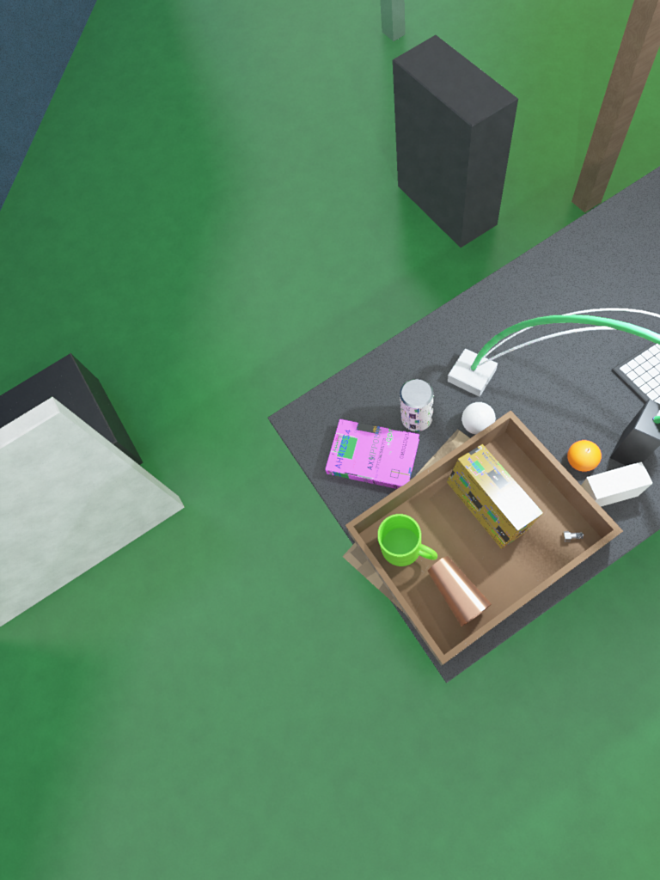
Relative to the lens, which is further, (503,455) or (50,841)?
(50,841)

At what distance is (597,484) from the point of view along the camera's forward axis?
1.079 meters

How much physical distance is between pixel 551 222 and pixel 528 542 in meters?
1.882

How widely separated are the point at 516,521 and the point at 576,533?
6.24 inches

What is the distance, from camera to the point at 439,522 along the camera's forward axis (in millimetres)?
1170

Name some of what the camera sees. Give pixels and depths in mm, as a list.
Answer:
- mug [402,540]: 1162 mm
- can [416,404]: 1146 mm

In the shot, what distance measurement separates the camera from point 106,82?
130.76 inches

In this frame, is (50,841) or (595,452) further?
(50,841)

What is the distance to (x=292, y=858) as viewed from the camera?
1.757 meters

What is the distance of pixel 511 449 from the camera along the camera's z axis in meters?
1.208

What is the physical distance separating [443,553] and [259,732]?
1144 millimetres

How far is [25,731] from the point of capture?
2009 mm

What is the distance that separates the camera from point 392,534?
1170mm

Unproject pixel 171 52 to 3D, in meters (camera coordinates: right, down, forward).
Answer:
(-0.905, -2.210, 3.341)

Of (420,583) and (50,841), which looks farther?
(50,841)

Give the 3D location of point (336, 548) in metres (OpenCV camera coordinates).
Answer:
(0.023, 0.390, 2.102)

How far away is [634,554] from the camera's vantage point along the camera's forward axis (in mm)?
1952

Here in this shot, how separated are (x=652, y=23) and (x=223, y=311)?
1.803 metres
